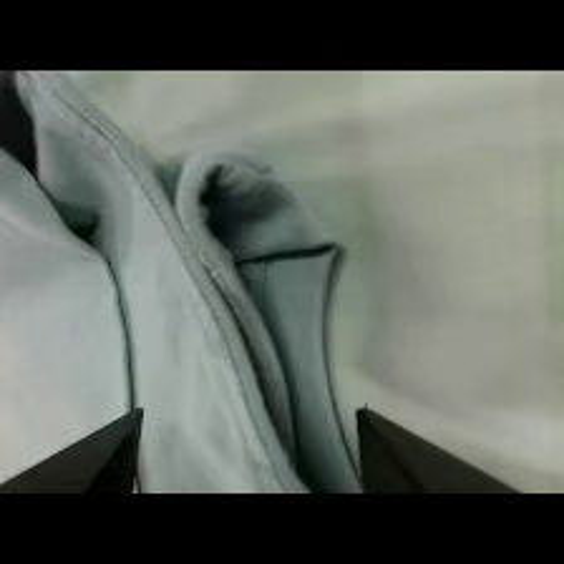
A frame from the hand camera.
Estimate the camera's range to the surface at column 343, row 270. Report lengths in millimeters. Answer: 163 mm
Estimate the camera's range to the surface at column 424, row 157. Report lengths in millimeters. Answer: 136 mm
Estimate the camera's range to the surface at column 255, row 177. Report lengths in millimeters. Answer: 170 mm
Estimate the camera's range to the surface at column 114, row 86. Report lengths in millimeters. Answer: 193 mm
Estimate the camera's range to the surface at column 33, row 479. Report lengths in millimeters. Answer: 136 mm
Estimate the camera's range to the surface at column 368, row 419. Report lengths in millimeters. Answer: 181 mm
